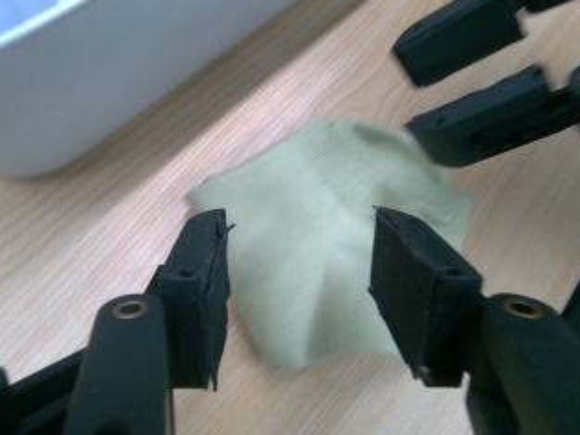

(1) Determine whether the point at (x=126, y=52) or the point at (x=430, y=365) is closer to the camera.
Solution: point at (x=430, y=365)
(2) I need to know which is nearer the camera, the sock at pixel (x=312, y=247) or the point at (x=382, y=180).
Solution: sock at pixel (x=312, y=247)
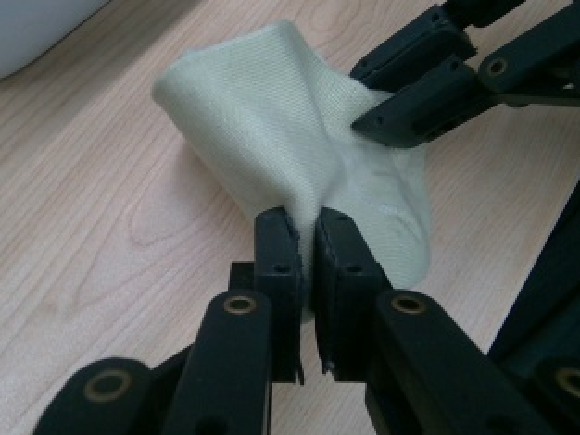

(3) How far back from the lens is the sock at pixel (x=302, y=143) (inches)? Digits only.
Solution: 4.0
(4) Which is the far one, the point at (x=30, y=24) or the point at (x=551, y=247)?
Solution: point at (x=551, y=247)
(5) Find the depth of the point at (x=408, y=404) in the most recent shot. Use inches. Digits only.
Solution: 2.5
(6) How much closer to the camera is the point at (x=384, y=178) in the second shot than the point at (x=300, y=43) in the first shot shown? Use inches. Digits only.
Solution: 3.0
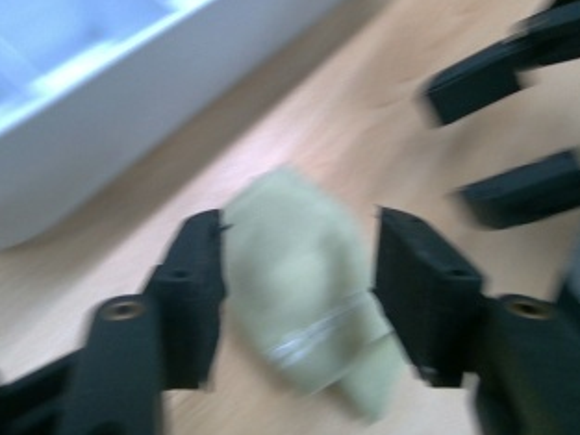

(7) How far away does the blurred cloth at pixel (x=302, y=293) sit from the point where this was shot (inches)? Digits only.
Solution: 6.1
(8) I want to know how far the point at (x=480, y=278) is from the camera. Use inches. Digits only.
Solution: 2.9
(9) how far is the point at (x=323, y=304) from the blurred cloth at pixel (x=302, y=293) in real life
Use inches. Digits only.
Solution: 0.4
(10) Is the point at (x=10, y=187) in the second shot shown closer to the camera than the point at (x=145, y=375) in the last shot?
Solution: no
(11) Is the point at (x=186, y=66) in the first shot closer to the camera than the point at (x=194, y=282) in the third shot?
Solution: no
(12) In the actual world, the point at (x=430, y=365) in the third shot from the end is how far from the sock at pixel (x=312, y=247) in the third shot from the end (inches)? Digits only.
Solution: 2.7
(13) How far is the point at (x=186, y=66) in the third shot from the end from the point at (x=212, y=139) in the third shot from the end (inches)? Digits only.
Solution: 1.3
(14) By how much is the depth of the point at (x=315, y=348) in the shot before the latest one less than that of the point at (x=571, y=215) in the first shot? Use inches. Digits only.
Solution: 2.8
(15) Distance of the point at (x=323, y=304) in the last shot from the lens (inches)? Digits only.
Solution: 6.2
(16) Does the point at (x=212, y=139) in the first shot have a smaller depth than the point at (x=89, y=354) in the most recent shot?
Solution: no
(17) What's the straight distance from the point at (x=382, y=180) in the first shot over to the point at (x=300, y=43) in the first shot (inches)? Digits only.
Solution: 3.5
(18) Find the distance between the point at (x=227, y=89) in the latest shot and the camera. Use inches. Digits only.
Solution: 8.4
